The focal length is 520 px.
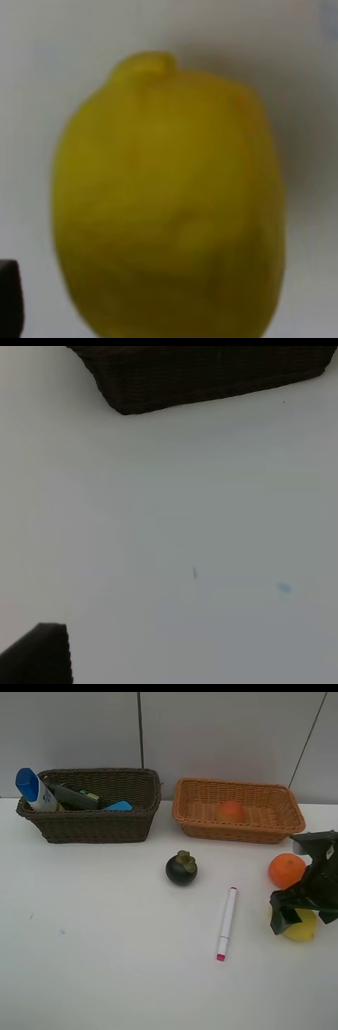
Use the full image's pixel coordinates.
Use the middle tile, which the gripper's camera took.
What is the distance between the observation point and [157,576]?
418 millimetres

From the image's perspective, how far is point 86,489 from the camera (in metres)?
0.47

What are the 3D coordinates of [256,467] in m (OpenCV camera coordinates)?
(0.081, -0.044, 0.479)

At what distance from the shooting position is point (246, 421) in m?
0.52

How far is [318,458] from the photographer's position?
48.1 cm

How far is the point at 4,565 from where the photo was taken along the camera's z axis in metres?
0.43

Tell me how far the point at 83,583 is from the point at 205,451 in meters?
0.17

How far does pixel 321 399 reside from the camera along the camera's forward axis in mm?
528

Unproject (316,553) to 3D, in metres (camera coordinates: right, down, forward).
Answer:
(0.121, 0.031, 0.421)

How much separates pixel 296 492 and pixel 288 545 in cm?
5.7

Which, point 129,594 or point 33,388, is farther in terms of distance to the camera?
point 33,388

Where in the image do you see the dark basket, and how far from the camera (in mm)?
[211,360], 479 mm

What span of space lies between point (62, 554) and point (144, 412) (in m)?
0.17

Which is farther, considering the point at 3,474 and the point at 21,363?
the point at 21,363

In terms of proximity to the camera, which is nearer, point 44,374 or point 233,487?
point 233,487

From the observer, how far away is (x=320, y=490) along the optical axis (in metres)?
0.46

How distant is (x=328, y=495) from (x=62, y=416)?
0.27 meters

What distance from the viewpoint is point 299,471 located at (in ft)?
1.55
